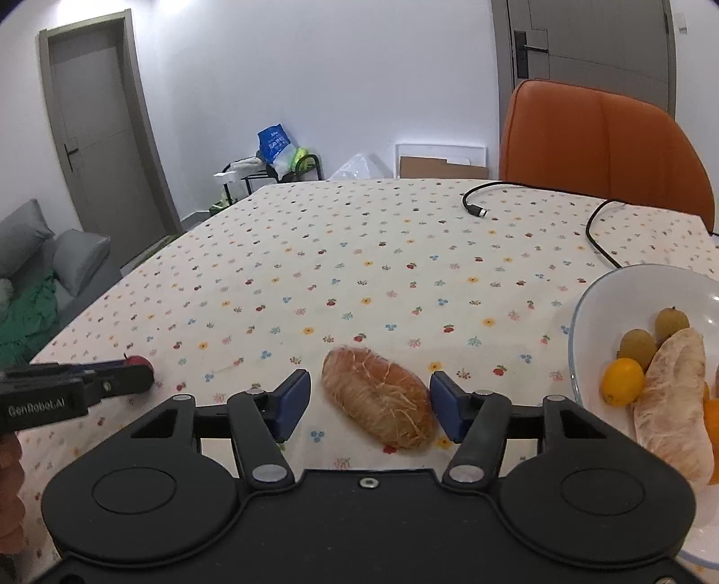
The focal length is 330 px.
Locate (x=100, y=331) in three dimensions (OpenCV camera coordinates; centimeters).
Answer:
(-26.7, 3.3, 25.3)

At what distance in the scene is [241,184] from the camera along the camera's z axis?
2.048 metres

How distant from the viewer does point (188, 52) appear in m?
1.627

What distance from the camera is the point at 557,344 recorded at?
7.23 inches

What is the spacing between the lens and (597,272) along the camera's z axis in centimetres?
23.3

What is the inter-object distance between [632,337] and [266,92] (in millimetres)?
2112

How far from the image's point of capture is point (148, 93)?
1827 mm

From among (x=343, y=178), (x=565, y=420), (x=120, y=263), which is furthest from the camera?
(x=120, y=263)

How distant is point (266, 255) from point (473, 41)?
58.50 inches

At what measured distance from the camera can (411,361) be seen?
0.191 metres

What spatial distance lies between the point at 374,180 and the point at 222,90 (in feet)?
6.571

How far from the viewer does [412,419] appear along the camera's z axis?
0.146 meters

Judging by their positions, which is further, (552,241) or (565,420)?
(552,241)

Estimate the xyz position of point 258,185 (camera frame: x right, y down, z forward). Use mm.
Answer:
(-730, -740, 2046)

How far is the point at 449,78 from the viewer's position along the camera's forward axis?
50.69 inches

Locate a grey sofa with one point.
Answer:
[41, 256]

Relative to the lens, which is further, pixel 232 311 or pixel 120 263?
pixel 120 263

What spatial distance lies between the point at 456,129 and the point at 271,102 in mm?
1097
